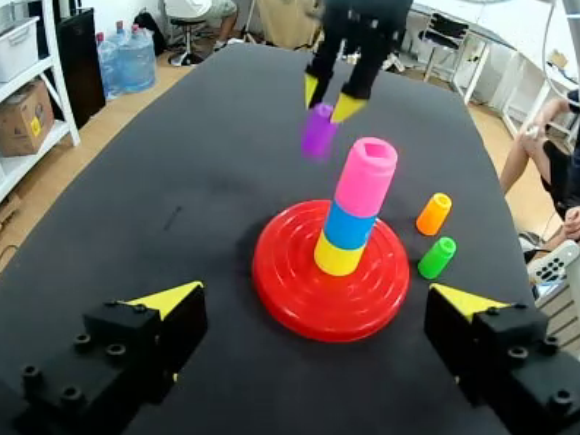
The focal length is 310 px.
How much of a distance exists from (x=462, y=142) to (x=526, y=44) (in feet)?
9.404

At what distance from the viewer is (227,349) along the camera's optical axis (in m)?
0.267

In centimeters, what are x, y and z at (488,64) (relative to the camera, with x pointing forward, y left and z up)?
(244.6, -208.9, 155.5)

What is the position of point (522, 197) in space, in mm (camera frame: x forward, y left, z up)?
(1718, -1625, 84)

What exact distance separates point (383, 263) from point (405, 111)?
1.447 ft

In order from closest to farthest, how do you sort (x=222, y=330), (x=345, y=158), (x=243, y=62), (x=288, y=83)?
(x=222, y=330), (x=345, y=158), (x=288, y=83), (x=243, y=62)

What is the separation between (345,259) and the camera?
0.286 metres

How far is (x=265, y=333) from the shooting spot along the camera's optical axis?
0.283 metres

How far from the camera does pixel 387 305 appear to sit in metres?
0.290

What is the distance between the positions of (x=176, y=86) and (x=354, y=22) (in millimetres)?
459

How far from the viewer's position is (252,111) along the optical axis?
53.9cm

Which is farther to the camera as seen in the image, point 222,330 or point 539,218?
point 539,218

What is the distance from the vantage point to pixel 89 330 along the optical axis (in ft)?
0.216

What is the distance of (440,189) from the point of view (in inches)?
17.92

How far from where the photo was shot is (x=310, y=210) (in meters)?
0.362

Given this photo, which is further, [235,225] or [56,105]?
[56,105]

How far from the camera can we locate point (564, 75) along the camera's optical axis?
67.83 inches

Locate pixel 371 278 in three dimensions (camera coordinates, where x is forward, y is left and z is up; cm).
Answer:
(30.8, -8.3, -6.4)

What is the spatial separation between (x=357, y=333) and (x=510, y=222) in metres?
0.348

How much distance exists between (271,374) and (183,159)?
31.8cm

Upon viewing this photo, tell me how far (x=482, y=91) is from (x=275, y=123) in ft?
10.711

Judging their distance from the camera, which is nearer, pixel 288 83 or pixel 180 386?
pixel 180 386

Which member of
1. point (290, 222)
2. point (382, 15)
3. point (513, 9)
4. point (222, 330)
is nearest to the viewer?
point (382, 15)
